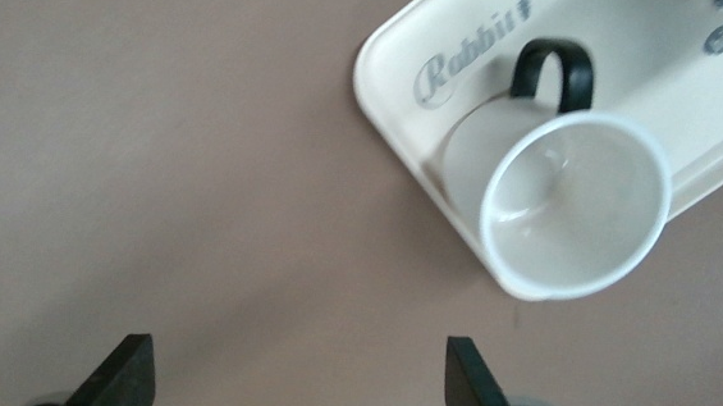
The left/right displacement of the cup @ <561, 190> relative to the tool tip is one hundred sixty-two millimetres to the right.
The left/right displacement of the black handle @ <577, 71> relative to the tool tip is one hundred twenty-seven millimetres to the right.
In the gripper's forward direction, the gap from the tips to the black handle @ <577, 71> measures seventy-eight millimetres.
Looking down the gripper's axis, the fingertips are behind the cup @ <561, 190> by one hundred sixty-five millimetres.
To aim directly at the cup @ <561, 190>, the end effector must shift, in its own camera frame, up.
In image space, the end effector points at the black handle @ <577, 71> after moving up.
